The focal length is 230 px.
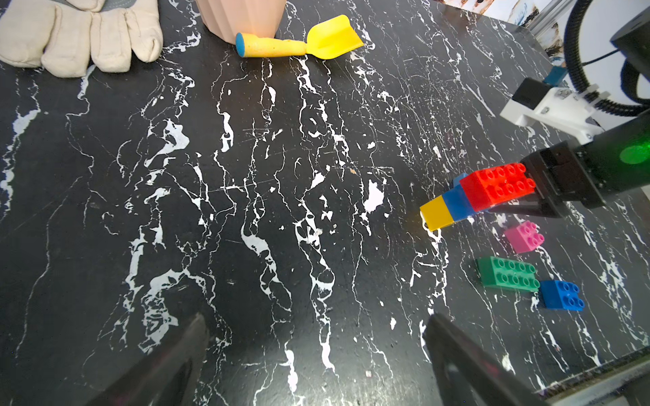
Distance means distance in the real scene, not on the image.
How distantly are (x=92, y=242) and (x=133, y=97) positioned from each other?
0.492 feet

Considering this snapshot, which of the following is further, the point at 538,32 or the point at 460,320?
the point at 538,32

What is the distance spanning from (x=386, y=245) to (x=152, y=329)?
0.751 ft

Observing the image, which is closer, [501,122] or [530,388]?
[530,388]

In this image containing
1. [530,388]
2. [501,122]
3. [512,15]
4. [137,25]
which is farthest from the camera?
[512,15]

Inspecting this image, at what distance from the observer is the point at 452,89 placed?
42.5cm

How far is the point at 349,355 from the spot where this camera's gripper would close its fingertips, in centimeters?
14.5

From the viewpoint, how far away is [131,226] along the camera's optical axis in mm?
200

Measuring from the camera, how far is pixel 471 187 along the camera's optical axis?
8.43 inches

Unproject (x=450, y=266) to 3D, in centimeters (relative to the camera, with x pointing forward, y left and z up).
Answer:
(27.5, -16.0, -7.8)

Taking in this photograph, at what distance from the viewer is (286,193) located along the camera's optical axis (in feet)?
0.827

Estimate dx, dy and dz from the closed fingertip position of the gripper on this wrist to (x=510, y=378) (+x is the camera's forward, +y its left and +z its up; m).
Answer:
(-0.033, -0.053, 0.004)

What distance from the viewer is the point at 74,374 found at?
15.7cm

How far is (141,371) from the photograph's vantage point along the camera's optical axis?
0.213 ft

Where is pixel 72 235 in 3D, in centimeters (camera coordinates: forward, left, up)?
(18.6, 20.2, -2.9)

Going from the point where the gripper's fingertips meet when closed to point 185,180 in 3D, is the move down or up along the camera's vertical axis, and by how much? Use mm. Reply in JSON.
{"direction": "up", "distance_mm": 67}

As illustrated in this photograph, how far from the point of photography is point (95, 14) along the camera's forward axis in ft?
0.860

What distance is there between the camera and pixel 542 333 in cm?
27.6

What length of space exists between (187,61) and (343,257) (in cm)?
29.4

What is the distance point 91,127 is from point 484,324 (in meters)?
0.460

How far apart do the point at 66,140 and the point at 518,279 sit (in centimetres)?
49.7

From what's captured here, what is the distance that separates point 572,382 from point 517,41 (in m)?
0.716

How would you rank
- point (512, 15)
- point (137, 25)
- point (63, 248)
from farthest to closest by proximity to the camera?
point (512, 15) > point (137, 25) > point (63, 248)

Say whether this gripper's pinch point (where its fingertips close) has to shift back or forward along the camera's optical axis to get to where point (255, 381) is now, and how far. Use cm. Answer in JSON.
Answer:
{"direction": "forward", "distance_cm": 8.7}

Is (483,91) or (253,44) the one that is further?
(483,91)

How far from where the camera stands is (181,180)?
0.744 ft

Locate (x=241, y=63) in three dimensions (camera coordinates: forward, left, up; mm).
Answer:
(308, 103, 171)
